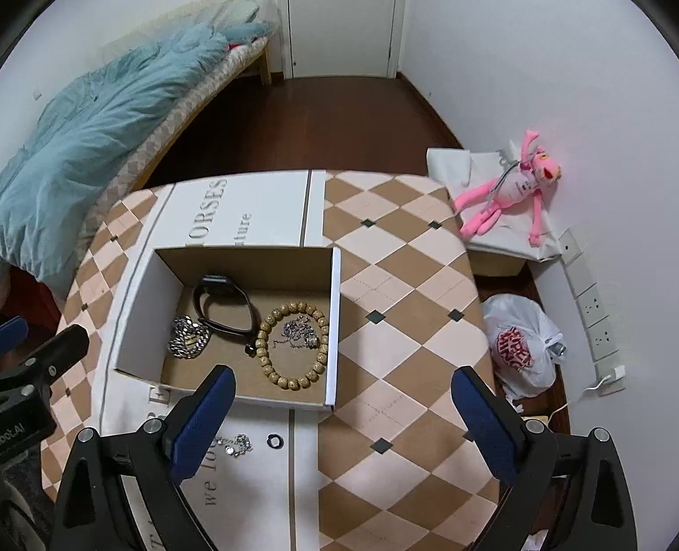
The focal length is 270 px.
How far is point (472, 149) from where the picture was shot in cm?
100.7

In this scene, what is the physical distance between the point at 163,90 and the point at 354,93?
1467 mm

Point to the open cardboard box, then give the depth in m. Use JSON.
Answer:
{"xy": [334, 327], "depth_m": 0.175}

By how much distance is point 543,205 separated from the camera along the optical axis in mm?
605

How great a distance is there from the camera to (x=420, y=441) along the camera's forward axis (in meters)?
0.19

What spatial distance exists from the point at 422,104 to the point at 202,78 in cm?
135.6

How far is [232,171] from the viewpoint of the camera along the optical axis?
3.588ft

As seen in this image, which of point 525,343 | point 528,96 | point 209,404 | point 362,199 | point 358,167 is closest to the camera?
point 209,404

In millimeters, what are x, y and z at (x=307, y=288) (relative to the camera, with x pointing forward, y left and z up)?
(261, 31, -13)

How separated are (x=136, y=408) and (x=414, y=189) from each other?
433 millimetres

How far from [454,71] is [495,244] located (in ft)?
3.34

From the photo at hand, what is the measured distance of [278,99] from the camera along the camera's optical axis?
156.0 cm

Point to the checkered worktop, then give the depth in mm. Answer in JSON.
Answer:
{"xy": [402, 301], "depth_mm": 265}

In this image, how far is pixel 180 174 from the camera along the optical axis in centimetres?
110.8

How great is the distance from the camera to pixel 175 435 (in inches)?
2.32

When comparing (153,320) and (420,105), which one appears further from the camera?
(420,105)

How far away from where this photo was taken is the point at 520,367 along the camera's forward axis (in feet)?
1.62

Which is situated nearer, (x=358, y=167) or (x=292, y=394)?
(x=292, y=394)

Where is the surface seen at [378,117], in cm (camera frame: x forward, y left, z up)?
(138.5, -22.1, 91.7)
